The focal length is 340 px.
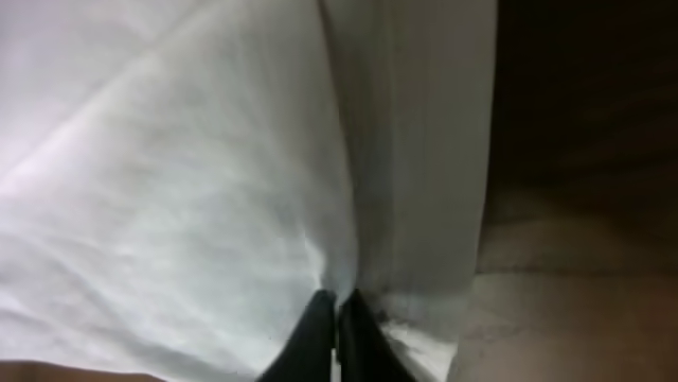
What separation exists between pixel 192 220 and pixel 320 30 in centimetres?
6.7

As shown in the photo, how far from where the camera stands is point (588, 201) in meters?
0.068

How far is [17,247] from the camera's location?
0.424 feet

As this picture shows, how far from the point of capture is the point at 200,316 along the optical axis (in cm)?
12.2

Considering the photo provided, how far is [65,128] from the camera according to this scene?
9.9 cm

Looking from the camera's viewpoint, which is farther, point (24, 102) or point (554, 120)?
point (24, 102)

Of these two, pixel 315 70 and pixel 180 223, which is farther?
pixel 180 223

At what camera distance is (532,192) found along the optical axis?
7.0cm

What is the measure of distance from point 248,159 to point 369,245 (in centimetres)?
3.8

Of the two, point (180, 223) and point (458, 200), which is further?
point (180, 223)

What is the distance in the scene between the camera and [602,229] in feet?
0.227

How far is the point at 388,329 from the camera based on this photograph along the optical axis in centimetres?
9.8

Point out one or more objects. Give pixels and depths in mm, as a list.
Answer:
- white fabric [192,191]: 97 mm

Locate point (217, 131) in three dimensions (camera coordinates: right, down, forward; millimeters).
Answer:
(-30, -15, 86)

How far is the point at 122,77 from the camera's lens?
8.6 cm

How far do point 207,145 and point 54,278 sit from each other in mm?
100

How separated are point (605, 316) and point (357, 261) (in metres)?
0.058

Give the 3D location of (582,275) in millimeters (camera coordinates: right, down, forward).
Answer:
(54, 19, 75)
